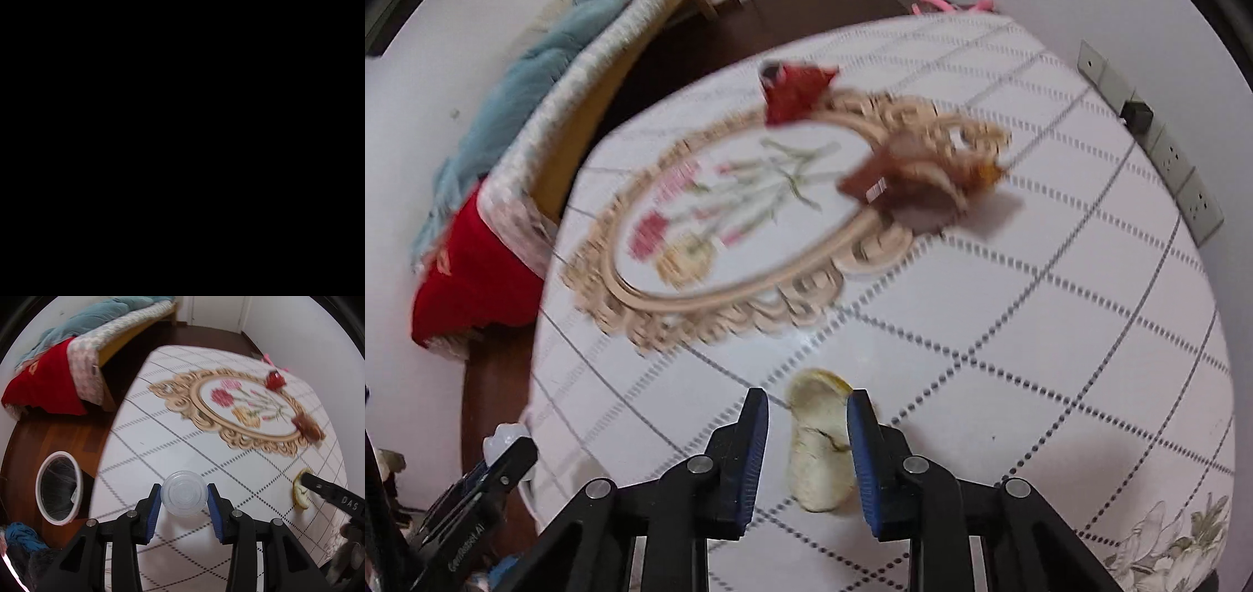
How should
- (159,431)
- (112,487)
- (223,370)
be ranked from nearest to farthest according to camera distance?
(112,487)
(159,431)
(223,370)

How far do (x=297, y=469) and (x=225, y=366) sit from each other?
0.914 ft

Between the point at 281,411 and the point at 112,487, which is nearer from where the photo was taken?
the point at 112,487

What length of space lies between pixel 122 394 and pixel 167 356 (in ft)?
2.12

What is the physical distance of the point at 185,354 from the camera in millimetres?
301

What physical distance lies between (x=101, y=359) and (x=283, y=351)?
1.39 m

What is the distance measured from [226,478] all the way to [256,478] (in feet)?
0.15

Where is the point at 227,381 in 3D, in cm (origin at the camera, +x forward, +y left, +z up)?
(25.6, -9.1, 14.5)

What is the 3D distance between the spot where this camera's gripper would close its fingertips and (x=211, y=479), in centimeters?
5.3

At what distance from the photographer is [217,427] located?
0.20 metres

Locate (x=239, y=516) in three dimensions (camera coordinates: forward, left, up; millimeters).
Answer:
(71, -32, -39)

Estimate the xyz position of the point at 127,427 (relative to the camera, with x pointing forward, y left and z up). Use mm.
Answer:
(198, 85, 35)

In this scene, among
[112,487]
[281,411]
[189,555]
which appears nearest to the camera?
[189,555]

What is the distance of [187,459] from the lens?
181 millimetres

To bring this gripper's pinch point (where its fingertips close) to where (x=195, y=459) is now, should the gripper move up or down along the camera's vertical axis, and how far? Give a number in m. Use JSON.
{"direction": "up", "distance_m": 0.024}

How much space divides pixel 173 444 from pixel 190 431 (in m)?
0.03

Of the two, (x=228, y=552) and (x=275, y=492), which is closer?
(x=228, y=552)

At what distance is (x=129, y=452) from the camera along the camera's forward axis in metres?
0.18

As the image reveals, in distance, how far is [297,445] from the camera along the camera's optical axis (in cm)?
20.0

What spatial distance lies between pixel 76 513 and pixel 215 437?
41.5 centimetres

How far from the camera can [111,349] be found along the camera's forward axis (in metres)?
0.49

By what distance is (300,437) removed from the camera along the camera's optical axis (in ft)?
0.68

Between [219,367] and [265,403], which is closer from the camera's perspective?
[265,403]

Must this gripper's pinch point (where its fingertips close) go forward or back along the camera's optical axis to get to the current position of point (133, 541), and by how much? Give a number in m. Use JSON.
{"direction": "back", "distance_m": 0.072}

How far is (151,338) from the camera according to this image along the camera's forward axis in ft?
4.19

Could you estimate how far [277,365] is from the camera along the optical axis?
3.010 feet

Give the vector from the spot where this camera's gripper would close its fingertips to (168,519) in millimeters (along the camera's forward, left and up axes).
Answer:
(18, 18, -45)
